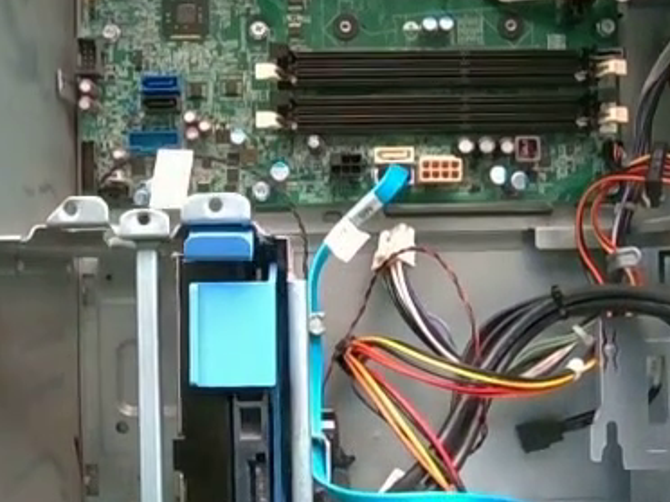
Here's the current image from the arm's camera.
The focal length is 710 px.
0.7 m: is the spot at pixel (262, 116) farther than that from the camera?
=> No
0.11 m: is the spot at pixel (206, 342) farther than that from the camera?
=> Yes
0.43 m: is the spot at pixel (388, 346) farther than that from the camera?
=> No
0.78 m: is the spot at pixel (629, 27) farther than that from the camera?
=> No
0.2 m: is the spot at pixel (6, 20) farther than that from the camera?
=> Yes
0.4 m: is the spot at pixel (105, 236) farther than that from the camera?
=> No
